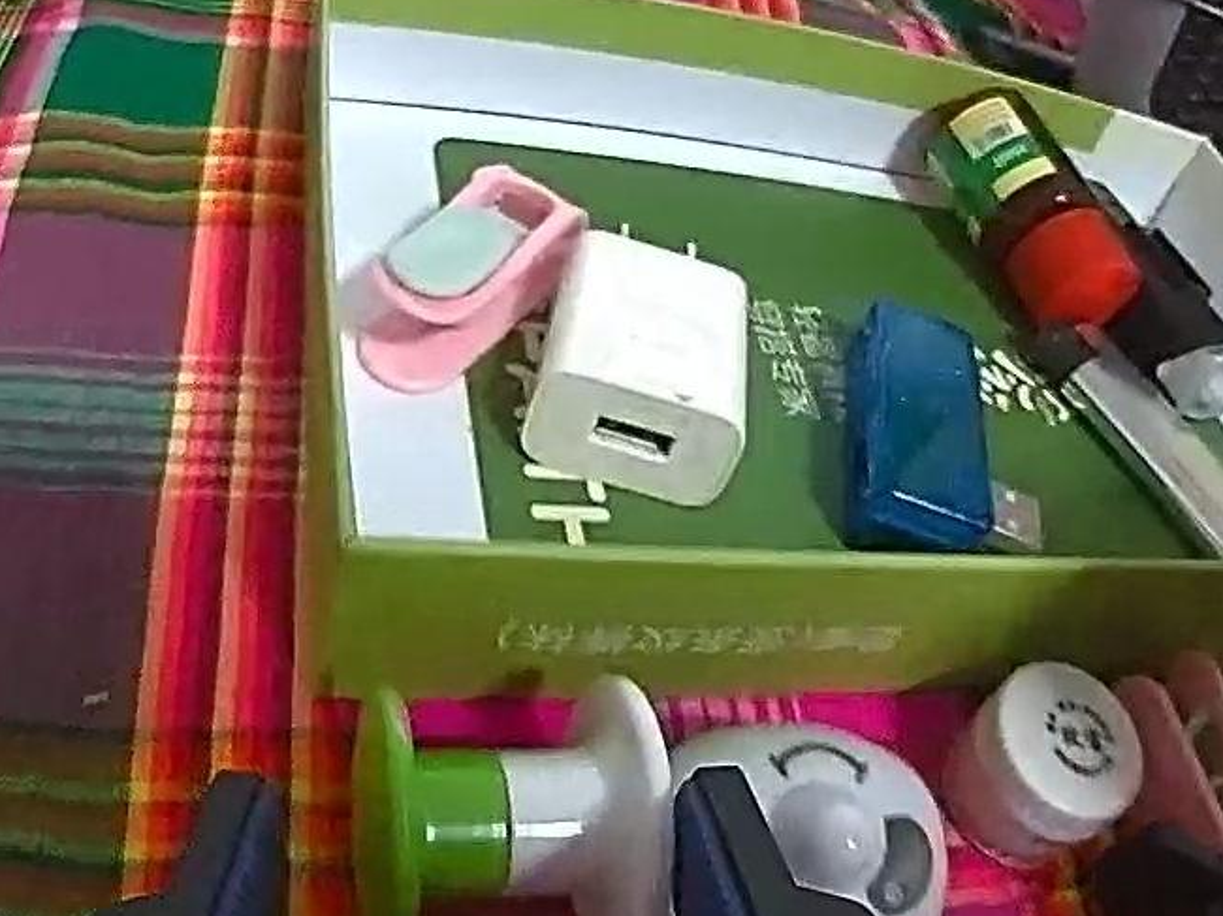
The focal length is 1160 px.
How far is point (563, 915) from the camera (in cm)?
14.0
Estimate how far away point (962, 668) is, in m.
0.167
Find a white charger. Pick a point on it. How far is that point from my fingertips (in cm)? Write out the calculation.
Where the fingertips would meet: at (466, 804), depth ≈ 13.1 cm
White charger: at (644, 339), depth ≈ 17.7 cm
Ahead = object depth - fingertip depth = 17.7 - 13.1 = 4.6 cm
Right of the fingertips ≈ 2.7 cm
Down from the fingertips ≈ -6.0 cm
Straight-line distance = √(ahead² + right² + down²) = √(4.6² + 2.7² + (-6.0)²) = 8.0 cm
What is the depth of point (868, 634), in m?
0.152
